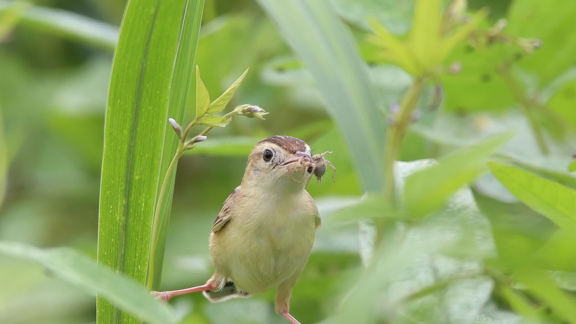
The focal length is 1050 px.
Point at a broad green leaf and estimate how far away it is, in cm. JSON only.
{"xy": [558, 200], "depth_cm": 30.9}
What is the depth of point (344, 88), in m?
0.30
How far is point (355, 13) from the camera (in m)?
0.48
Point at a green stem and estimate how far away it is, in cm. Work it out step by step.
Location: (163, 196)
Edges: (145, 287), (196, 118)
Size in pixels = sqrt((196 - 145)**2 + (287 - 118)**2) = 177 px
Real size ~ 5.4 cm
Depth = focal length * real size / size in pixels = 1050 * 5.4 / 177 = 32.0 cm
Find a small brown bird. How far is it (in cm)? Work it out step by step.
Location: (265, 227)
Edges: (239, 296), (296, 138)
Size in pixels = sqrt((296 - 239)**2 + (296 - 138)**2) = 168 px
Real size ~ 6.6 cm
Depth = focal length * real size / size in pixels = 1050 * 6.6 / 168 = 41.2 cm
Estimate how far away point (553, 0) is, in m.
0.47
